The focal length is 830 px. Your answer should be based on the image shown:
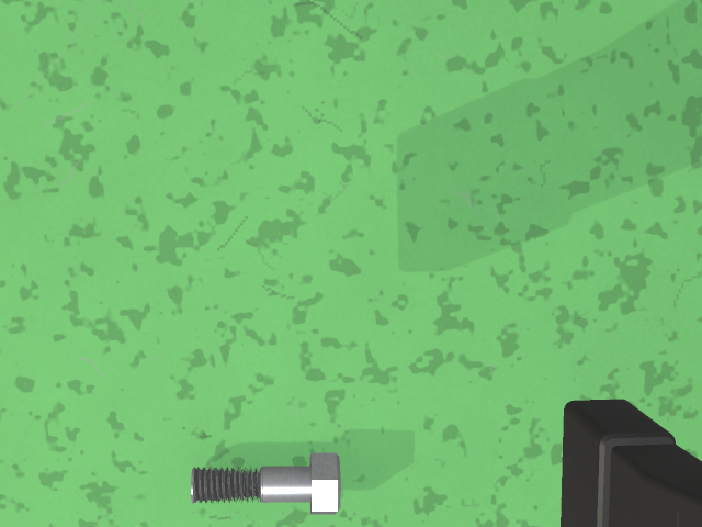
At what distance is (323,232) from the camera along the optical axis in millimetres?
182

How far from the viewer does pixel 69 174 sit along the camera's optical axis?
175mm

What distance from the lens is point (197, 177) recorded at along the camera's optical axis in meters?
0.178

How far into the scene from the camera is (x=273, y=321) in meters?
0.184

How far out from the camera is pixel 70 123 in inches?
6.84

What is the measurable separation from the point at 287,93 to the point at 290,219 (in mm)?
27

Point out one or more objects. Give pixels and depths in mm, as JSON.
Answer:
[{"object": "bolt", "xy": [275, 484], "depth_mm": 179}]

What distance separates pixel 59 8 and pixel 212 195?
1.96 inches

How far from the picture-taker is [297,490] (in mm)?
180

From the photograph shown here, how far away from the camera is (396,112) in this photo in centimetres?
17.9

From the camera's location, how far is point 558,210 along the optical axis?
185 millimetres

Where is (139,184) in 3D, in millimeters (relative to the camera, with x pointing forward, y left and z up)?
(177, 45, 17)

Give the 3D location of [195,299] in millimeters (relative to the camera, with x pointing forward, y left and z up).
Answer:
(182, 34, -8)

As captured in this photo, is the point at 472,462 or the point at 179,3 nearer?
the point at 179,3

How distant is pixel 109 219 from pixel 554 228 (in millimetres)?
97
